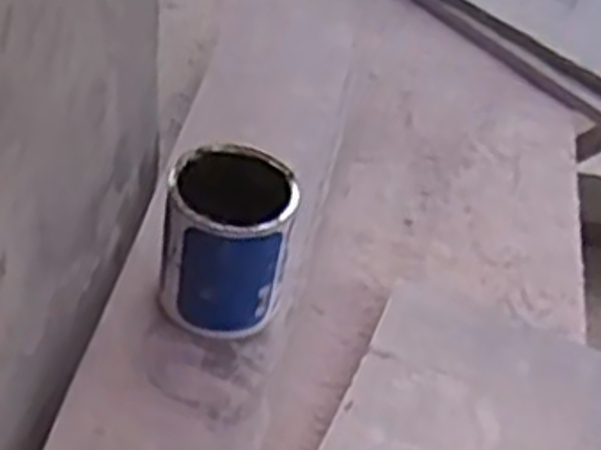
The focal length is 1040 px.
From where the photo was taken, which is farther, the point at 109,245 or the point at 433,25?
the point at 433,25

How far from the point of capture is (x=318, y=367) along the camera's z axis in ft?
3.101

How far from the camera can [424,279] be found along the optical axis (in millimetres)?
1064

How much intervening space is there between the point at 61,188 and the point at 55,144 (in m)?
0.048

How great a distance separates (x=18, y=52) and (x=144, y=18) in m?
0.306

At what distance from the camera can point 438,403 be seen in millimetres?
887

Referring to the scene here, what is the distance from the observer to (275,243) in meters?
0.783

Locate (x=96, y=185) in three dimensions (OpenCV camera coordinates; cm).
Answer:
(-17.3, -3.4, 87.1)

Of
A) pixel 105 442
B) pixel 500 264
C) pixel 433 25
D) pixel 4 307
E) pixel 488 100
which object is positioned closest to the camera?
pixel 4 307

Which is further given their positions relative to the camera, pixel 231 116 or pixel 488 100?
pixel 488 100

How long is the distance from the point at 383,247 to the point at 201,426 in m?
0.372

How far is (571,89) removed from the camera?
1323 mm

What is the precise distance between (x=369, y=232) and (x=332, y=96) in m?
0.169

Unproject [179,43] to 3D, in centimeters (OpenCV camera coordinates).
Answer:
(-15.5, -23.3, 133.0)

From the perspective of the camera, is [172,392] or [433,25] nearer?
[172,392]

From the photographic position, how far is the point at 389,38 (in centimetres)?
134.3

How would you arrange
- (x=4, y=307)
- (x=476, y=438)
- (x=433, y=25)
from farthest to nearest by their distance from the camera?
(x=433, y=25) > (x=476, y=438) > (x=4, y=307)

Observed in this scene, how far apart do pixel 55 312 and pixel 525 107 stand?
27.33 inches

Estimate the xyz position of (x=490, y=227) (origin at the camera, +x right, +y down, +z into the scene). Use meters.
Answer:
(0.198, 0.003, 1.107)

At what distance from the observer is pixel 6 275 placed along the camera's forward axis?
657mm

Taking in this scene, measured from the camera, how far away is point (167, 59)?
1300 mm

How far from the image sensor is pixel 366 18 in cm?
134.7

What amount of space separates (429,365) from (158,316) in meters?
0.245
